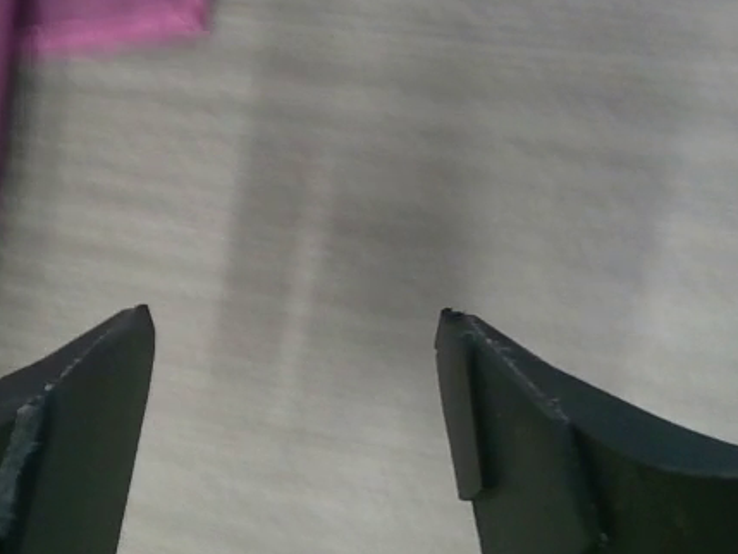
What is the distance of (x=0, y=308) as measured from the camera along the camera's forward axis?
0.734ft

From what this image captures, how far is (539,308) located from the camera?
0.660 feet

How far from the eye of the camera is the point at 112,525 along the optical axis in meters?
0.119

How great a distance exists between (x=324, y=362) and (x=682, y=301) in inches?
4.11

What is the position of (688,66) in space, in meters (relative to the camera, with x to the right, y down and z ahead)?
(0.086, -0.057, 0.187)

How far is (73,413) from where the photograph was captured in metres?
0.098

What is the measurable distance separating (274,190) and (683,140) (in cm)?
11.7

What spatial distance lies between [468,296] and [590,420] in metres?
0.114

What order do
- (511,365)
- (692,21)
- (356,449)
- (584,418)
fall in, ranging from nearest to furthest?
1. (584,418)
2. (511,365)
3. (692,21)
4. (356,449)

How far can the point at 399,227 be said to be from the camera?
0.665 ft

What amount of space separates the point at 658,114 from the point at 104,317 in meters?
0.180

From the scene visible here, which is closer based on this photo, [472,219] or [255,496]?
[472,219]

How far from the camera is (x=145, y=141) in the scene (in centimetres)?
20.9

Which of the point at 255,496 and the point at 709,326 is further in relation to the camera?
the point at 255,496

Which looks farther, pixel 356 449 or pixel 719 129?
pixel 356 449

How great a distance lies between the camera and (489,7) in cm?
19.1

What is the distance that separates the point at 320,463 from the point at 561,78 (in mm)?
137

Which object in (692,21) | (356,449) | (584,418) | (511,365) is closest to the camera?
(584,418)

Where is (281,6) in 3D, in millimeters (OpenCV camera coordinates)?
(-26, -82, 198)

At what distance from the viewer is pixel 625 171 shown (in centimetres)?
19.3

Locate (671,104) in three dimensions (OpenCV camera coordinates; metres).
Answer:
(0.082, -0.047, 0.189)

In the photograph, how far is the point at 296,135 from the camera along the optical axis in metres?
0.203

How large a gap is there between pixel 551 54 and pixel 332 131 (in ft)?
0.215
